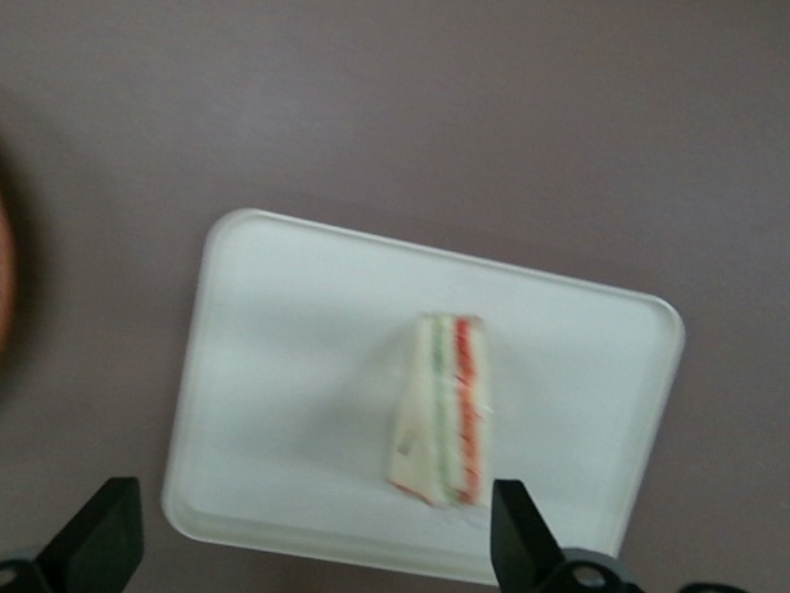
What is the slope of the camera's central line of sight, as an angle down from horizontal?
roughly 78 degrees
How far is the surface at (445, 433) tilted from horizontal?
roughly 29 degrees
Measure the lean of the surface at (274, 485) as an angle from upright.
roughly 90 degrees
